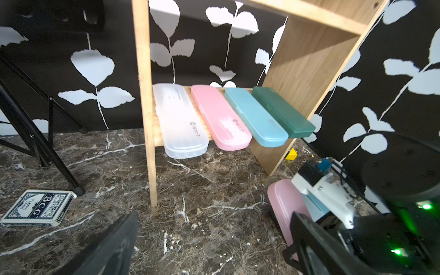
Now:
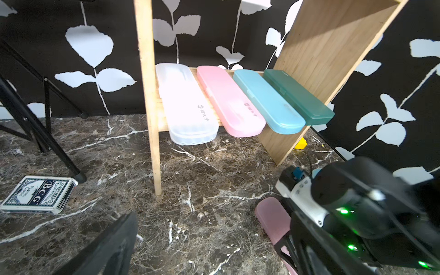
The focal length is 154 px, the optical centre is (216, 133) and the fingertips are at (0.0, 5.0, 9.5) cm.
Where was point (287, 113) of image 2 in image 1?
[272, 127]
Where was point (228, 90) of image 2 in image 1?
[218, 108]
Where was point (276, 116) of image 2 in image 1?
[261, 131]
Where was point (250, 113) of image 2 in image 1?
[237, 128]
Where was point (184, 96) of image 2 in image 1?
[178, 114]
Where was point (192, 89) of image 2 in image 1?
[186, 107]
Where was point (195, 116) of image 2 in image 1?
[187, 132]
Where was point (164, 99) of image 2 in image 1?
[159, 117]
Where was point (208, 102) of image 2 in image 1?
[200, 119]
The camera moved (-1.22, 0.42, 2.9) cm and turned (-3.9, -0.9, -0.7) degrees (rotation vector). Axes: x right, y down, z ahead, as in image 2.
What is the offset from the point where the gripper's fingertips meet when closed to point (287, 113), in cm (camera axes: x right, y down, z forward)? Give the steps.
Match in image 1: (272, 127)
Lens distortion: small
Corrected for the turn = (272, 127) rotated by (3.9, 0.9, 0.7) degrees = (275, 117)
Shift in x = 275 − 287 = -12 px
Pixels from centre = 275 − 216 = 59 px
Depth = (focal length × move right − pixels from centre × move ahead) / shift = (154 × (-1.22) − 59 × 2.9) / (-12) = (-187.88 − 171.1) / (-12) = -358.98 / (-12) = 29.9 cm
Right of the camera ≈ 13.9 cm
Down from the camera ≈ -3.7 cm
Offset = (right, down, depth) − fingertips = (13.9, -3.7, 29.9) − (0.0, 5.0, 9.5) = (13.9, -8.7, 20.4) cm
Would the fingertips close on that exact spot? no
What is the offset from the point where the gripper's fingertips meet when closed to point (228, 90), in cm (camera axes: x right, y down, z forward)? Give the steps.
Match in image 1: (218, 108)
Lens distortion: small
Corrected for the turn = (218, 108) rotated by (3.9, 0.9, 0.7) degrees = (221, 97)
Shift in x = 221 − 228 = -7 px, too small to triangulate
Depth by eye ≈ 31.0 cm
Right of the camera ≈ 2.5 cm
Down from the camera ≈ -8.0 cm
Offset = (right, down, depth) − fingertips = (2.5, -8.0, 31.0) − (0.0, 5.0, 9.5) = (2.5, -13.0, 21.5) cm
Would the fingertips close on that exact spot? no
